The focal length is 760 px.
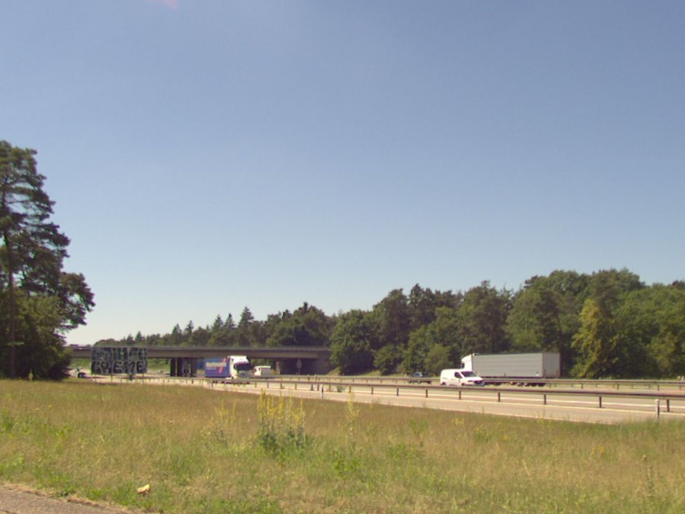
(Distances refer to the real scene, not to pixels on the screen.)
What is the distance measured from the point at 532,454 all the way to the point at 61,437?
6634mm

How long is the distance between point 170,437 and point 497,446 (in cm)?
507

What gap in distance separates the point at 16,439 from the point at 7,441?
0.42 ft

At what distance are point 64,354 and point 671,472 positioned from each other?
59.9m

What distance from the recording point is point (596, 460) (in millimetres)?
9756

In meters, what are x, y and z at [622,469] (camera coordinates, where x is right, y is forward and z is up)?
(3.26, 8.81, -2.41)

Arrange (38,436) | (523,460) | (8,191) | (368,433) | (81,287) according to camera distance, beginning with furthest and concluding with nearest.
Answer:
(81,287), (8,191), (368,433), (38,436), (523,460)

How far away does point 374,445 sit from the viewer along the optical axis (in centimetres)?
1040

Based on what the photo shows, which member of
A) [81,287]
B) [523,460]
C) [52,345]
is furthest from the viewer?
[81,287]

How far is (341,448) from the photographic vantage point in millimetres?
10538

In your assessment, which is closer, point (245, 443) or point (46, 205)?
point (245, 443)

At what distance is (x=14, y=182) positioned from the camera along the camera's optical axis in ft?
180

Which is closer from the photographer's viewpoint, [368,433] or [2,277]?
[368,433]

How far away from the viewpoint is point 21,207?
5818 cm

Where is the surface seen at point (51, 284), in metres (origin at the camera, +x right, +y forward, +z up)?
(-27.45, 70.87, -2.52)

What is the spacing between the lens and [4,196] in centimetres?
5320

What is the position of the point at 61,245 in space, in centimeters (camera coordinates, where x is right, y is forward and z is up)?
(-2066, 5545, 79)

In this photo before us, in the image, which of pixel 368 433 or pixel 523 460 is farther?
pixel 368 433

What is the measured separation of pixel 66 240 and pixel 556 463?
51676 mm

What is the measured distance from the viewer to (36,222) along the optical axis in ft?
187

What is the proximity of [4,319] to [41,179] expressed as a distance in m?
10.7

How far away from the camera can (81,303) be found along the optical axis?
70.2m

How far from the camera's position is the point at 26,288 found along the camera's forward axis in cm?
7059
